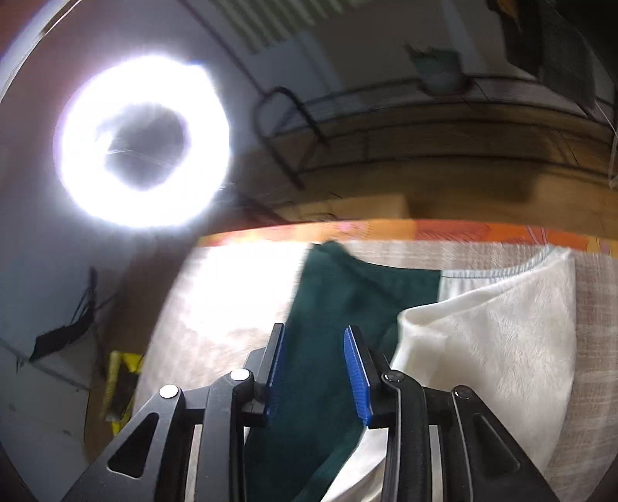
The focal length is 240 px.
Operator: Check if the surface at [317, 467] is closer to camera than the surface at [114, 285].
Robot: Yes
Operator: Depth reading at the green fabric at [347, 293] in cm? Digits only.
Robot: 20.6
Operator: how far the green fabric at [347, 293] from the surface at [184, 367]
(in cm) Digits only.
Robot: 27.8
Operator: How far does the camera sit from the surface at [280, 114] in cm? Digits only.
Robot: 87.0
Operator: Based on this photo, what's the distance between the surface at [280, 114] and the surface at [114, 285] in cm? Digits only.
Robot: 204.7
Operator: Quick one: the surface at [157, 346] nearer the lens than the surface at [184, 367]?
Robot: No
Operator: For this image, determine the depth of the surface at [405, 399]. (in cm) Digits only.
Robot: 6.2
